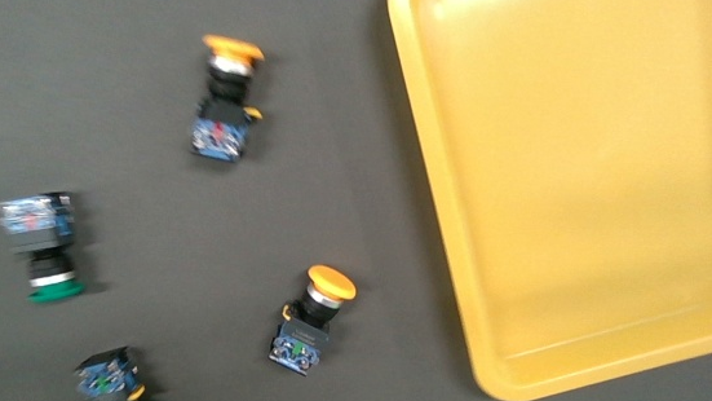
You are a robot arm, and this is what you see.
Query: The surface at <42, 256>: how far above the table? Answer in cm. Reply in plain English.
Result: The surface at <42, 256> is 1.8 centimeters above the table.
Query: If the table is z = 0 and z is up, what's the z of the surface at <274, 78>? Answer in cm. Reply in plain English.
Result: The surface at <274, 78> is 0.0 centimeters above the table.
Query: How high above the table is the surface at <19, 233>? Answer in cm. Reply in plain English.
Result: Relative to the table, the height of the surface at <19, 233> is 2.4 centimeters.
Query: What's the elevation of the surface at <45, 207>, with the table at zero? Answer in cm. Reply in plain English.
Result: Measured up from the table, the surface at <45, 207> is at 2.2 centimeters.
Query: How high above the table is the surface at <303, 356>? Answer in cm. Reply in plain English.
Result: Relative to the table, the height of the surface at <303, 356> is 2.7 centimeters.
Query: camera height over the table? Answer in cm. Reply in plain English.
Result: The lens's height over the table is 37.5 centimeters.
